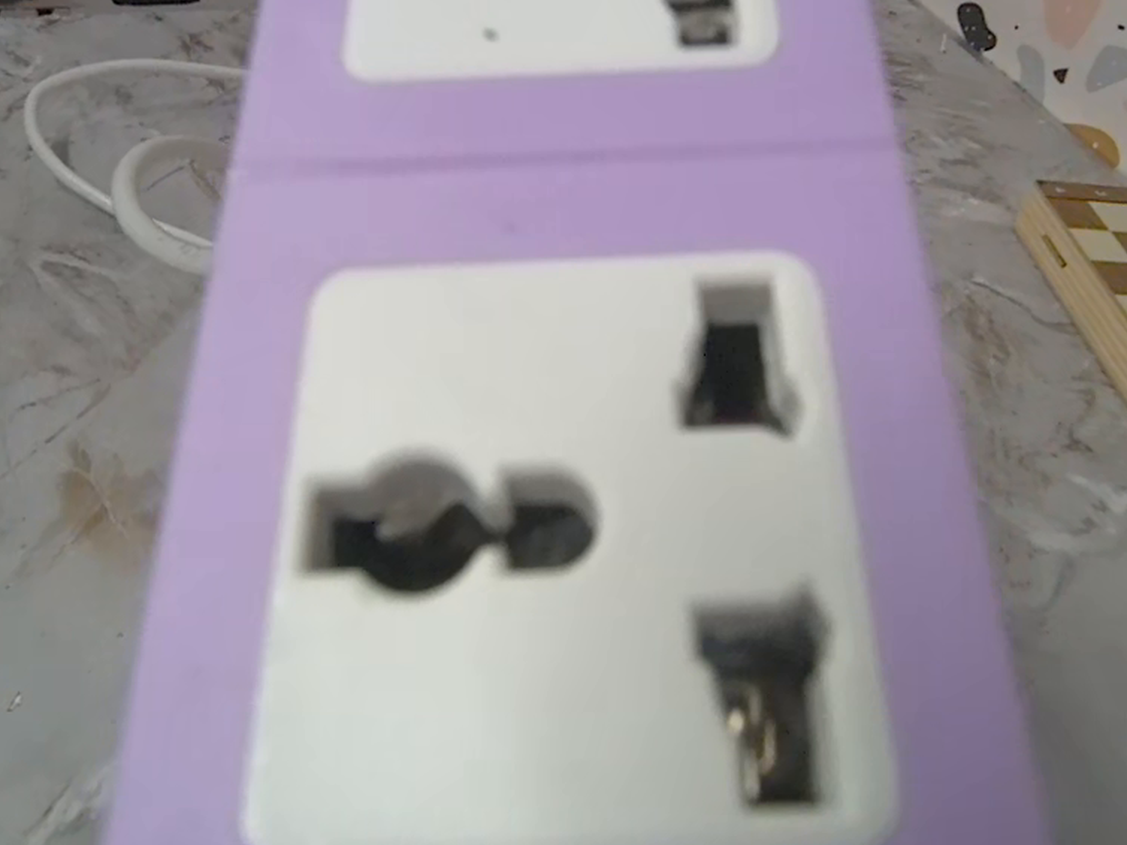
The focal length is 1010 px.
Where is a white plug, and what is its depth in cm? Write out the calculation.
Pixel: (571, 631)
Edge pixels: (273, 568), (861, 554)
Apparent size = sqrt((861 - 273)**2 + (568 - 554)**2) = 588 px
Physical size ~ 3.2 cm
Depth = focal length * physical size / apparent size = 1010 * 3.2 / 588 = 5.5 cm
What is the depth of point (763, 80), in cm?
7.1
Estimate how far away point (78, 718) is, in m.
0.308
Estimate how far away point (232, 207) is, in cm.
6.8
